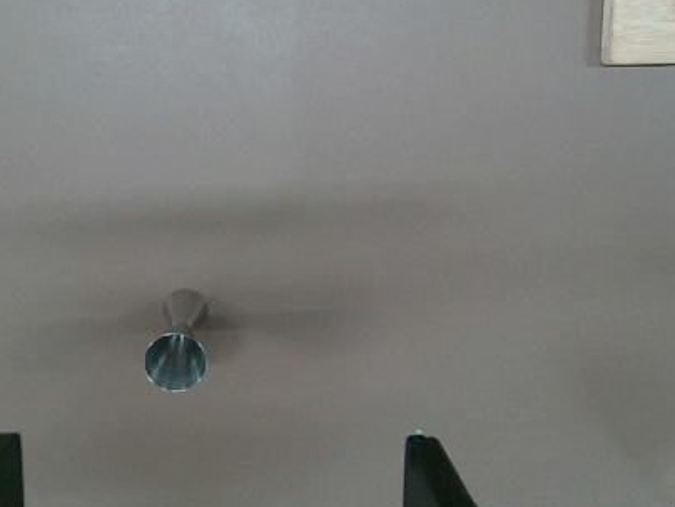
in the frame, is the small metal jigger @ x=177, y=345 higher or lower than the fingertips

The small metal jigger @ x=177, y=345 is higher in the frame.

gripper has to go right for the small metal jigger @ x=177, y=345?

No

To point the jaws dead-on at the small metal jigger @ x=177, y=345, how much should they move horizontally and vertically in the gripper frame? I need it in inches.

It's 2.0 inches to the left and 3.0 inches down in the gripper's frame.

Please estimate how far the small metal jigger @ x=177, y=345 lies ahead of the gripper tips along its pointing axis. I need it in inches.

Roughly 12.7 inches ahead of the tips.

